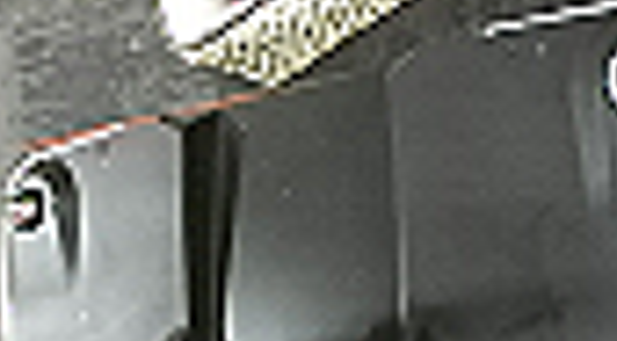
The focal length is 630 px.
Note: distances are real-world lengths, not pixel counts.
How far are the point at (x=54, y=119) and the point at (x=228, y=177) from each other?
54.9 cm.

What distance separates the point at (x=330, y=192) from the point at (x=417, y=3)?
32.6 cm.

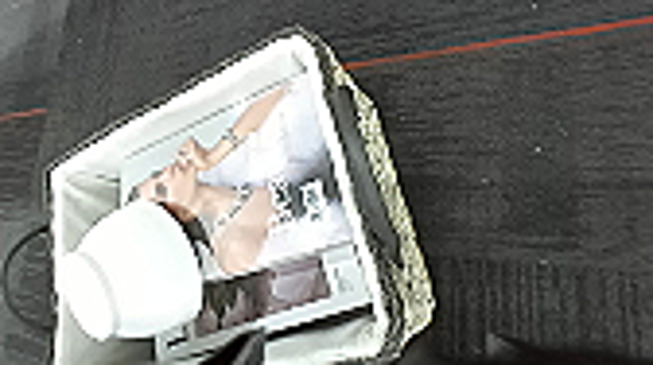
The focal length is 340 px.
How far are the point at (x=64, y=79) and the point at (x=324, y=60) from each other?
74.4 cm.

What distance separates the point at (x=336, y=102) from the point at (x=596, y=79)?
28.9 cm.

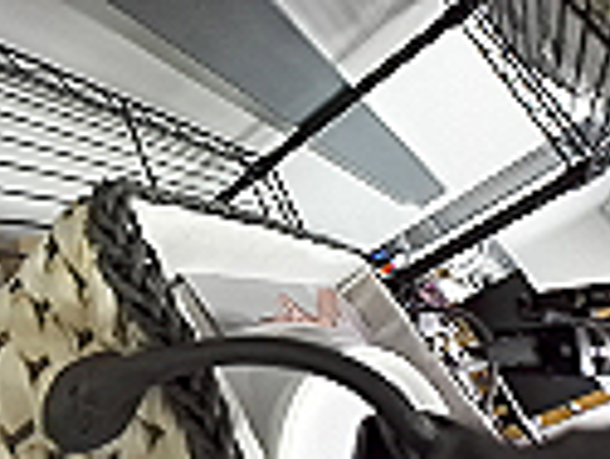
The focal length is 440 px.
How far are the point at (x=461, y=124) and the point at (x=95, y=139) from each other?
88.3 cm.

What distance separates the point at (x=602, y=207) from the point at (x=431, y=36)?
428.1 cm.

